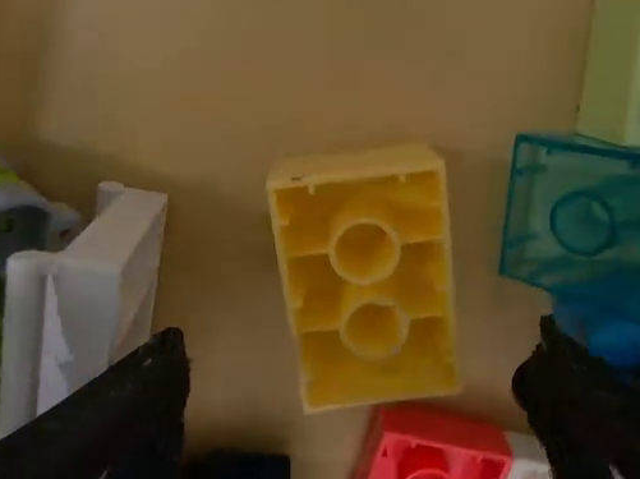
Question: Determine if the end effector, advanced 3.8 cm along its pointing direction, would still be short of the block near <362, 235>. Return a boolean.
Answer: false

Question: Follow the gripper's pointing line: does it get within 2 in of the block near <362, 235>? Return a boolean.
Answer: true

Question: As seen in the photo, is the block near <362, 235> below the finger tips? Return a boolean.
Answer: false

